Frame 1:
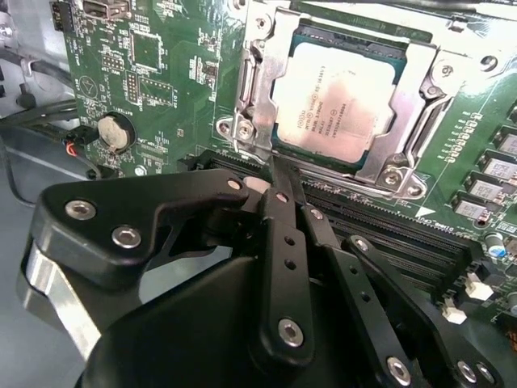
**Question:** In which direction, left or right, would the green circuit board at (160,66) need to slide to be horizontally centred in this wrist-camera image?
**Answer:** right

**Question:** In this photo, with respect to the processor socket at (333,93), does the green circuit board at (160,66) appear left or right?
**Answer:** left

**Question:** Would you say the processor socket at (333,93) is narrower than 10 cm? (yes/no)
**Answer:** yes

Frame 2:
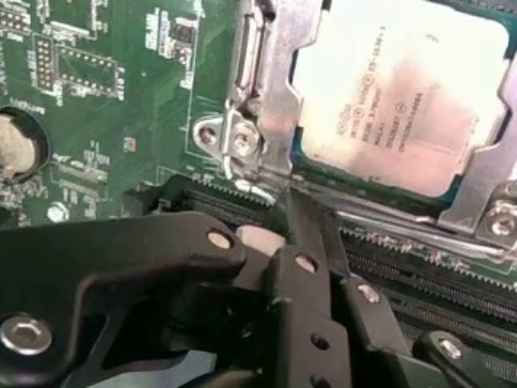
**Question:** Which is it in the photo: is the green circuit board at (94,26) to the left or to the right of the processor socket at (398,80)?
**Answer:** left

